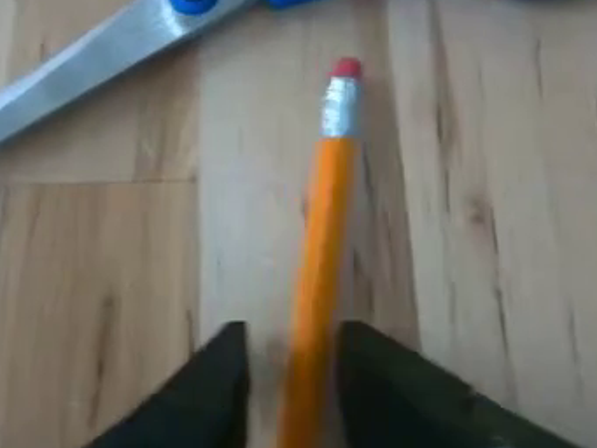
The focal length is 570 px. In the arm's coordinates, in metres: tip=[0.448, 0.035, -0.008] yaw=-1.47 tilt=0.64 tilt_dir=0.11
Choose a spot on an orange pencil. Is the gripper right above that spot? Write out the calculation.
Orange pencil: pixel (323, 195)
Spot straight below the gripper: (304, 350)
Gap right in the image ≈ 0.005 m
Gap up in the image ≈ 0.032 m
Image right, in the arm's axes = (cos(yaw), sin(yaw)) = (cos(-1.47), sin(-1.47)) = (0.101, -0.995)
Image up, in the arm's axes = (-sin(yaw), cos(yaw)) = (0.995, 0.101)
Move = gap right * image right + gap up * image up = 0.005 * (0.101, -0.995) + 0.032 * (0.995, 0.101) = (0.032, -0.002) m
Target = tip + move = (0.448, 0.035) + (0.032, -0.002) = (0.480, 0.033) m
Length of the move = sqrt(0.032^2 + (-0.002)^2) = 0.032 m
Lined up (within 0.02 m)? 0.032 >= 0.02, so no
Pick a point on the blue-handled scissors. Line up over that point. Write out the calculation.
Blue-handled scissors: pixel (212, 4)
Spot straight below the gripper: (304, 350)
Gap right in the image ≈ -0.018 m
Gap up in the image ≈ 0.076 m
Image right, in the arm's axes = (cos(yaw), sin(yaw)) = (cos(-1.47), sin(-1.47)) = (0.101, -0.995)
Image up, in the arm's axes = (-sin(yaw), cos(yaw)) = (0.995, 0.101)
Move = gap right * image right + gap up * image up = -0.018 * (0.101, -0.995) + 0.076 * (0.995, 0.101) = (0.074, 0.026) m
Target = tip + move = (0.448, 0.035) + (0.074, 0.026) = (0.522, 0.061) m
Length of the move = sqrt(0.074^2 + 0.026^2) = 0.078 m
Lined up to begin with (within 0.02 m)? 0.078 >= 0.02, so no
